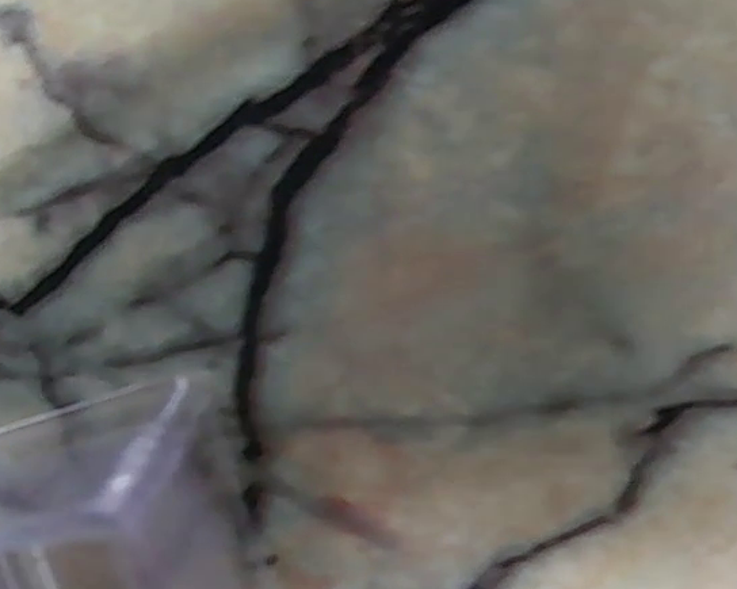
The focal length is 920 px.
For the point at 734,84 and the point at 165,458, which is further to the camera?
the point at 165,458

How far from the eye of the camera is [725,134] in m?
0.11

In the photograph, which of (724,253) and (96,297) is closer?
(724,253)

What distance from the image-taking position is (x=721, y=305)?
0.11 meters

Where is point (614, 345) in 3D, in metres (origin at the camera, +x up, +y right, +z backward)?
(-0.006, 0.032, -0.117)

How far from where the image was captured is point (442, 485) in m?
0.12

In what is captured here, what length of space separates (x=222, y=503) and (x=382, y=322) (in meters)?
0.04

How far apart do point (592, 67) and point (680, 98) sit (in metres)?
0.01

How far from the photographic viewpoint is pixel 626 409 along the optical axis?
117 millimetres

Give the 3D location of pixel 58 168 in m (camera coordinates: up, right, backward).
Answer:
(0.020, -0.046, -0.131)

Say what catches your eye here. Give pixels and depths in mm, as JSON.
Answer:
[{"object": "box", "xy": [217, 584], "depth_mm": 132}]

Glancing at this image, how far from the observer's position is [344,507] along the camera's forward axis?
12.8 centimetres

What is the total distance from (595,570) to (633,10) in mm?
76

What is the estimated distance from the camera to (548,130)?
0.12 m

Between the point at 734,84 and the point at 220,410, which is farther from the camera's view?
the point at 220,410

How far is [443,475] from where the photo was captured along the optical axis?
12.4cm

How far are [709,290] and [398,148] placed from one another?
4.5 cm

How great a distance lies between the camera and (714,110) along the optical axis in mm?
110
